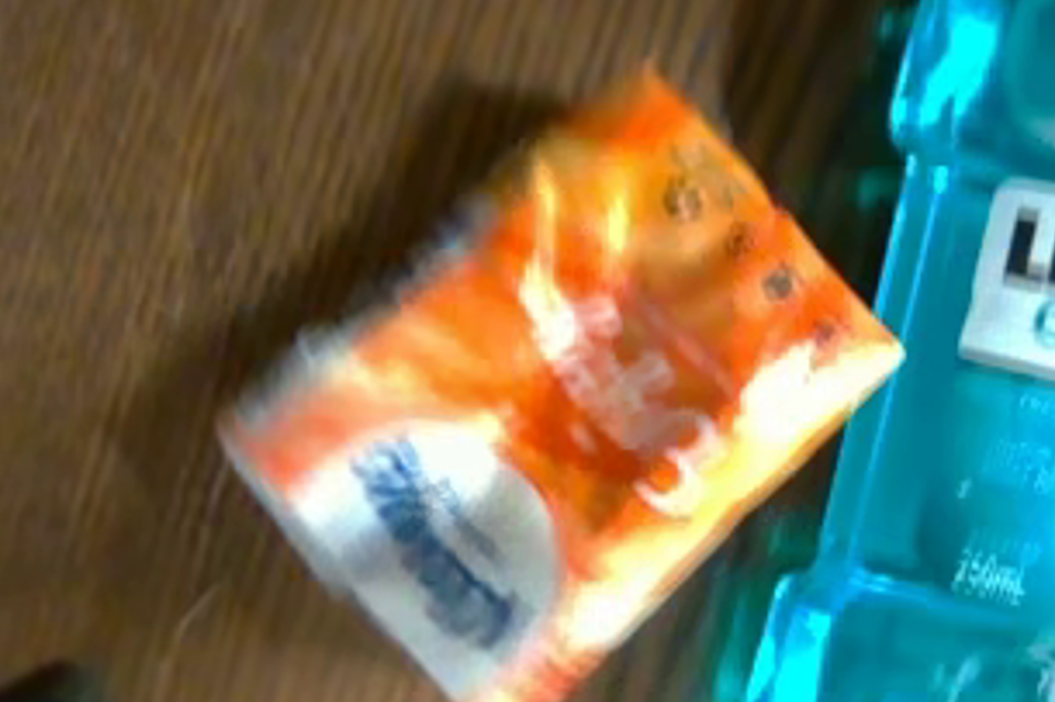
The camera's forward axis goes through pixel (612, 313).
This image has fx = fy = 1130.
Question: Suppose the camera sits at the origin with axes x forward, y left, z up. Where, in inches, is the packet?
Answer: (5.7, 0.5, -0.7)

